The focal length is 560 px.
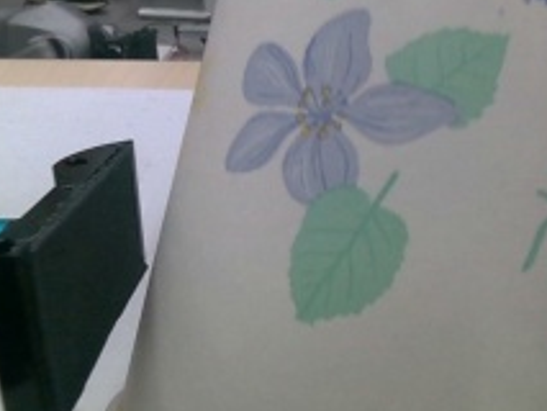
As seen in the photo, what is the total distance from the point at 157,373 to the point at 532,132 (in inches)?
2.35

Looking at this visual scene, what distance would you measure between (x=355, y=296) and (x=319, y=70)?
0.098 ft

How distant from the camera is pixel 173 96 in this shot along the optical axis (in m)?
0.489

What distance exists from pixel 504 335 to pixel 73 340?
0.188ft

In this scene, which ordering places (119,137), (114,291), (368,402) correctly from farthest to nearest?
(119,137) > (114,291) > (368,402)

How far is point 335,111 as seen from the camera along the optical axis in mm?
73

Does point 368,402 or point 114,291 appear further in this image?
point 114,291

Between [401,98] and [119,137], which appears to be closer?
[401,98]

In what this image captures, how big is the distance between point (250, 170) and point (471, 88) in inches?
1.23

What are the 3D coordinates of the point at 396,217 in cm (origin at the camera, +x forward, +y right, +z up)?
(7.0, 1.6, -0.1)

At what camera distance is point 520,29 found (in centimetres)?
7.2

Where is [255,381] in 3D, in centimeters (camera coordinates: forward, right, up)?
(7.1, -0.2, -2.2)

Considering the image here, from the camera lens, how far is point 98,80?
21.33 inches

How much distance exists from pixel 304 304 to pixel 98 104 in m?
0.444

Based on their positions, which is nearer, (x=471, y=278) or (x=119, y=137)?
(x=471, y=278)

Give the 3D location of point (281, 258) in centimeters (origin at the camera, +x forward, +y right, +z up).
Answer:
(7.2, 0.1, -0.7)

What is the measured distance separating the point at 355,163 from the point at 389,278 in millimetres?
15

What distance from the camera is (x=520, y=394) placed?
6.9 cm

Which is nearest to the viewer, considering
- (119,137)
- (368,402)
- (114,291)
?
(368,402)

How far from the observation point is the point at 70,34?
1.890 meters

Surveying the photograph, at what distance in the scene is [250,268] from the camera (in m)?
0.073

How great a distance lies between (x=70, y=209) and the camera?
78 mm

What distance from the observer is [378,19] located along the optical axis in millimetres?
71
